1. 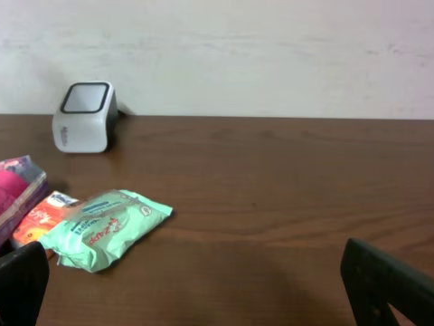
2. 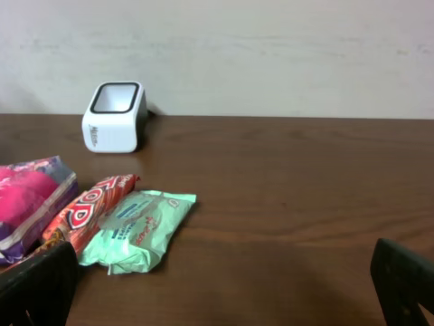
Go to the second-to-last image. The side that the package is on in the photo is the left.
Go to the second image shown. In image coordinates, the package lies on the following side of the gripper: left.
